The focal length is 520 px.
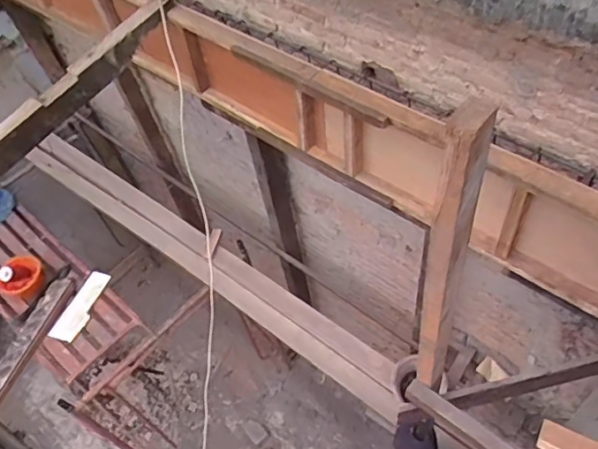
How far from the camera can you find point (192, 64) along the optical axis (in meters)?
2.179

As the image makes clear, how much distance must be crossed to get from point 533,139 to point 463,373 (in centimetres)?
137.0

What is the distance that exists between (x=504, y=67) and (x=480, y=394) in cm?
92.2

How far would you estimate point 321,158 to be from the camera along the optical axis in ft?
6.468

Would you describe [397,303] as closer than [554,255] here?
No

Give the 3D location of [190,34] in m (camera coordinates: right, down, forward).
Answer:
(-0.426, -0.748, 2.086)

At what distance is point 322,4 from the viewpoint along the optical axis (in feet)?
5.610

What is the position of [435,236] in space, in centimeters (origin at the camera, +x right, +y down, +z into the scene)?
(24.3, 2.1, 91.3)

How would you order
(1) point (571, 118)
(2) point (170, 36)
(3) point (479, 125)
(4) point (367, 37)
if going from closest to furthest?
1. (3) point (479, 125)
2. (1) point (571, 118)
3. (4) point (367, 37)
4. (2) point (170, 36)

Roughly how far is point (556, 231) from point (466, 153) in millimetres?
793

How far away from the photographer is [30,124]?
1.944m

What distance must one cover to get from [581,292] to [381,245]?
112.4cm

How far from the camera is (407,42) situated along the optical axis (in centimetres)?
151.5

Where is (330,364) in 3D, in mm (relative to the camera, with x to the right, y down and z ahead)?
(156, 677, 2517)

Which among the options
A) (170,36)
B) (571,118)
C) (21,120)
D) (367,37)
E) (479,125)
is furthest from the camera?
(170,36)

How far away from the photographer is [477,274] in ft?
6.556

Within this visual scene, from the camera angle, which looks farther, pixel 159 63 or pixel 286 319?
pixel 286 319

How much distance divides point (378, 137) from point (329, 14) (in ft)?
1.483

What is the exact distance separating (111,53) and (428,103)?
116.9 cm

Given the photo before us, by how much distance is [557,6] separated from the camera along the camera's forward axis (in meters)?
1.044

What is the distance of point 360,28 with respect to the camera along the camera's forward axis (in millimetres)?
1644

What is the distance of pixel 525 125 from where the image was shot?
53.62 inches

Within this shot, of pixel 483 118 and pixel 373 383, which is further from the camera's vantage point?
pixel 373 383
